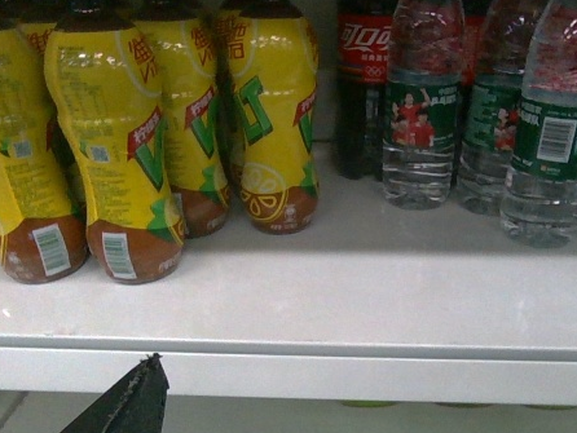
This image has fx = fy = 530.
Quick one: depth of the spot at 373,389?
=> Estimated at 31.1 centimetres.
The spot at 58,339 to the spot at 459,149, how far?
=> They're about 35.9 centimetres apart.
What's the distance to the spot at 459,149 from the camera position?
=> Close to 47.0 centimetres.
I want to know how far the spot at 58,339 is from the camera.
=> 33.3 centimetres or so.
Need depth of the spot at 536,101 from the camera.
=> Approximately 37.0 centimetres.
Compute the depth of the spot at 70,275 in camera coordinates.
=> Close to 39.7 centimetres.
